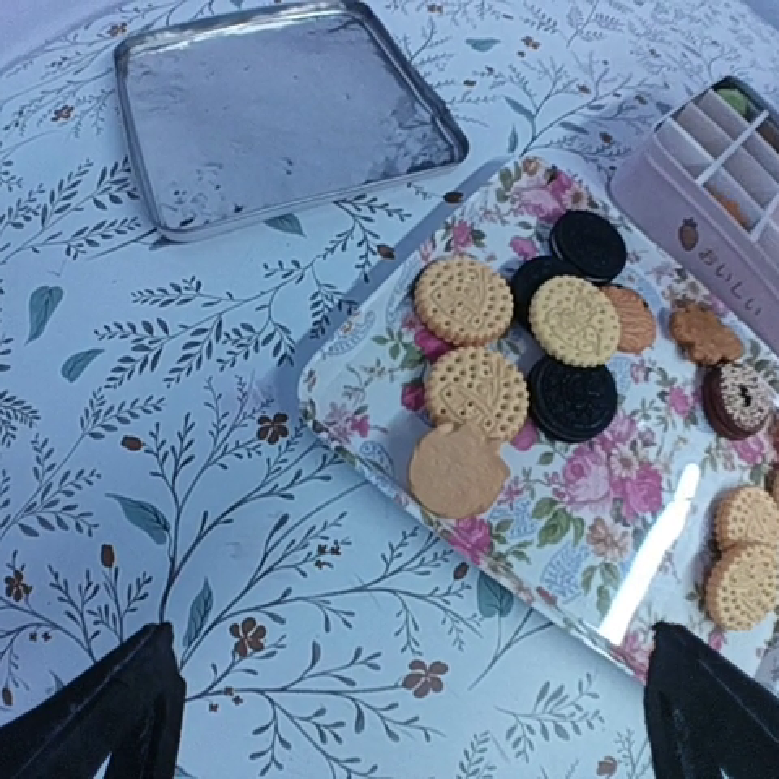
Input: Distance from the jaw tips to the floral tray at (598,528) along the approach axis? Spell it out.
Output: Thirteen centimetres
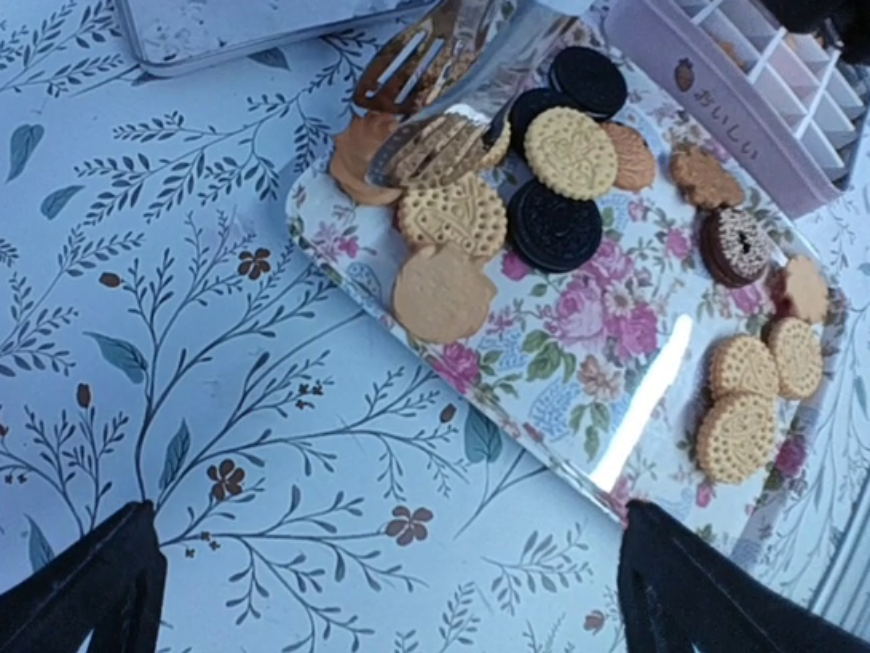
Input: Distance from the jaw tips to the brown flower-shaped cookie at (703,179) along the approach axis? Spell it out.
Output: Twenty centimetres
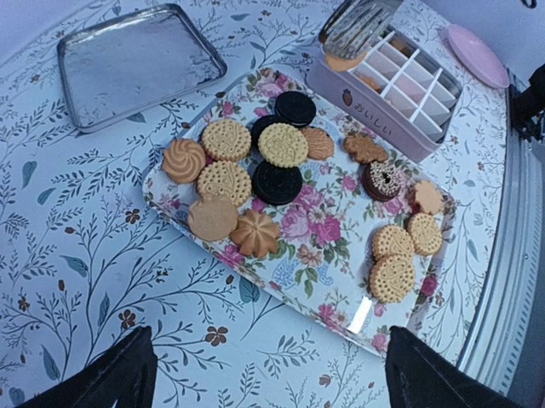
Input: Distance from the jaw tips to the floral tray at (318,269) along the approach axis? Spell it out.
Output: Fourteen centimetres
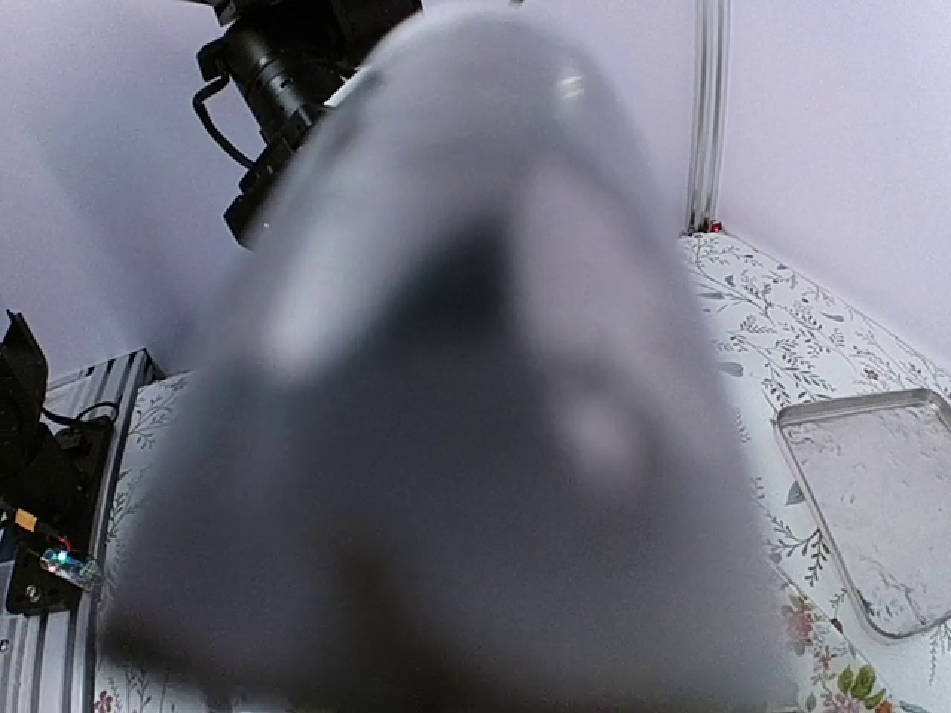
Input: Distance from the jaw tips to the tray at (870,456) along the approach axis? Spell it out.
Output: Sixteen centimetres
